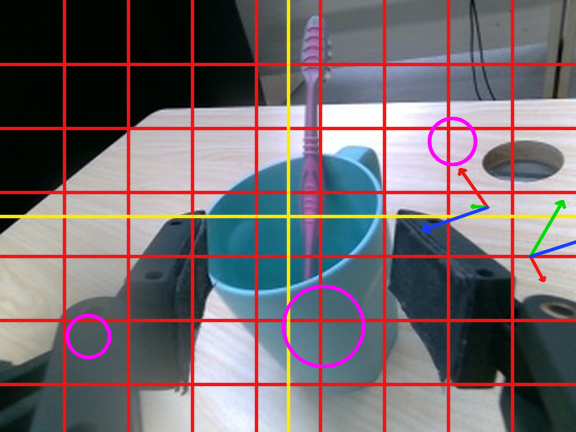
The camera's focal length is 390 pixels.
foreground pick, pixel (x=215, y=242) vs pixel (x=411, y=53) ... Pixel (x=215, y=242)
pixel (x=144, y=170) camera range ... 50.0 centimeters
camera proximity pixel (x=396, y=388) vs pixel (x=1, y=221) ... Pixel (x=396, y=388)
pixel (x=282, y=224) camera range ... 22.5 centimeters
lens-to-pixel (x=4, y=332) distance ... 33.9 centimeters
